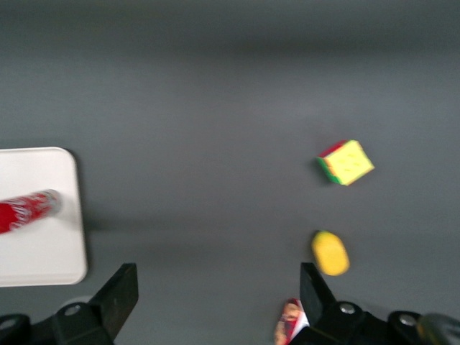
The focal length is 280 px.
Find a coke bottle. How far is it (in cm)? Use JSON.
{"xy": [27, 210], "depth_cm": 43.6}
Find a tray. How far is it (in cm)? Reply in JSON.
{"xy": [43, 251], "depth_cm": 53.2}
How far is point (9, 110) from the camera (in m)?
0.510
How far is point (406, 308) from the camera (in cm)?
54.1
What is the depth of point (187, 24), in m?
0.493
